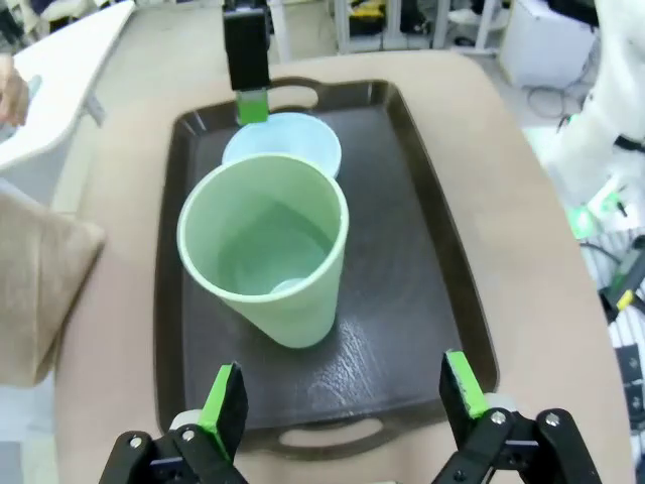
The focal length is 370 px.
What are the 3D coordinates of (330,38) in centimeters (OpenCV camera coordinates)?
(4.6, -126.7, 196.9)

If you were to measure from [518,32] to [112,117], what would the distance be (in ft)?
6.439

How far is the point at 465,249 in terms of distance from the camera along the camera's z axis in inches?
13.76

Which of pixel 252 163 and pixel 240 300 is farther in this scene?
pixel 252 163

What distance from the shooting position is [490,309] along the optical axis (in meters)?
0.320

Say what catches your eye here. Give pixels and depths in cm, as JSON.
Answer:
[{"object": "green cup", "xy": [264, 253], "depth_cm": 27.5}]

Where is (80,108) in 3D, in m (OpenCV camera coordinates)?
(-0.466, -0.269, 0.558)

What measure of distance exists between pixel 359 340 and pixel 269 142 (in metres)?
0.210

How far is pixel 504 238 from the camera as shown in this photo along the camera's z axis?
0.352m

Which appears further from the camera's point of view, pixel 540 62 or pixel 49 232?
pixel 540 62

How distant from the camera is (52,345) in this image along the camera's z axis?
0.319 metres

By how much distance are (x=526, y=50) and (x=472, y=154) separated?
173.7 cm

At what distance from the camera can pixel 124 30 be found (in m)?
2.434

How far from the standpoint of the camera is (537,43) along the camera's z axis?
1482 millimetres

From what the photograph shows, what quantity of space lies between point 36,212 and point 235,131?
25.9cm

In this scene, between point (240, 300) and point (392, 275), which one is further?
point (392, 275)

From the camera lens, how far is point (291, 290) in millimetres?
161

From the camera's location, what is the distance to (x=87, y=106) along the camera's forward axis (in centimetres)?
72.3
